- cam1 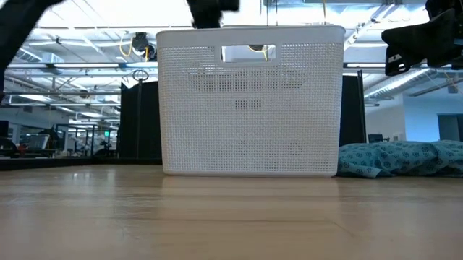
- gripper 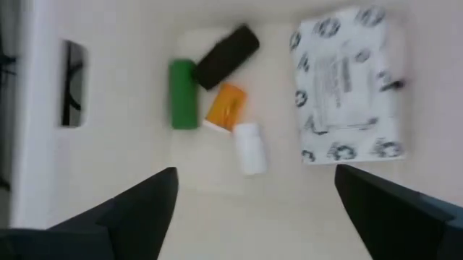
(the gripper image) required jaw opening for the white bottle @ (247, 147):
4.2 centimetres
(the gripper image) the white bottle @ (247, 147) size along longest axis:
7.8 centimetres
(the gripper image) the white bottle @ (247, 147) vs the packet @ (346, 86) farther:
the white bottle
